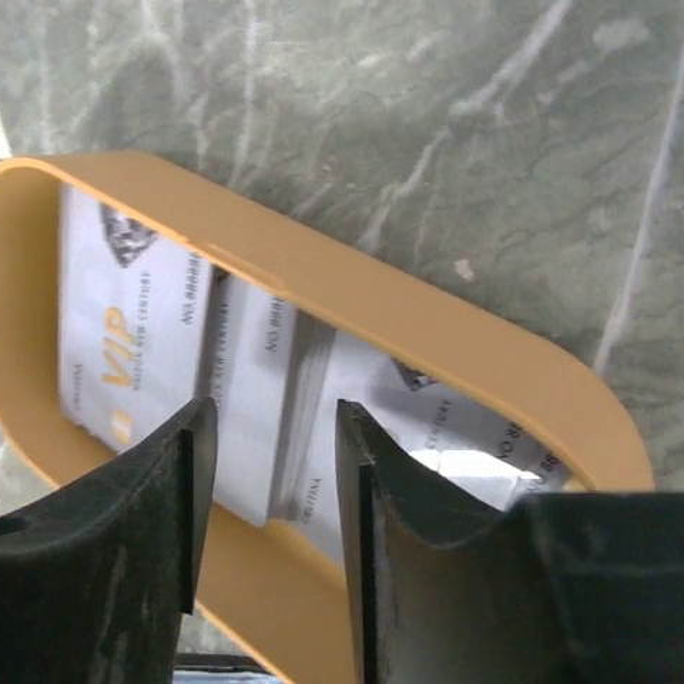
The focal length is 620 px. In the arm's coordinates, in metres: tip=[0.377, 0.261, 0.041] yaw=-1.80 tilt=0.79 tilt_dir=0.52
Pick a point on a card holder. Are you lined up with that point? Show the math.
Card holder: pixel (272, 592)
Where the gripper would land if it went straight down: (307, 397)
Gap right in the image ≈ -0.006 m
Gap up in the image ≈ -0.059 m
Image right, in the arm's axes = (cos(yaw), sin(yaw)) = (cos(-1.80), sin(-1.80)) = (-0.227, -0.974)
Image up, in the arm's axes = (-sin(yaw), cos(yaw)) = (0.974, -0.227)
Move = gap right · image right + gap up · image up = -0.006 · (-0.227, -0.974) + (-0.059) · (0.974, -0.227) = (-0.056, 0.019) m
Target = tip + move = (0.377, 0.261) + (-0.056, 0.019) = (0.321, 0.280) m
Distance to move = √((-0.056)² + 0.019²) = 0.059 m
Lined up (within 0.02 m)? 0.059 ≥ 0.02, so no
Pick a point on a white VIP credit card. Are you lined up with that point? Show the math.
White VIP credit card: pixel (134, 278)
Where the gripper would land if it went straight down: (307, 397)
Gap right in the image ≈ -0.048 m
Gap up in the image ≈ 0.028 m
Image right, in the arm's axes = (cos(yaw), sin(yaw)) = (cos(-1.80), sin(-1.80)) = (-0.227, -0.974)
Image up, in the arm's axes = (-sin(yaw), cos(yaw)) = (0.974, -0.227)
Move = gap right · image right + gap up · image up = -0.048 · (-0.227, -0.974) + 0.028 · (0.974, -0.227) = (0.038, 0.040) m
Target = tip + move = (0.377, 0.261) + (0.038, 0.040) = (0.415, 0.301) m
Distance to move = √(0.038² + 0.040²) = 0.055 m
Lined up (within 0.02 m)? 0.055 ≥ 0.02, so no
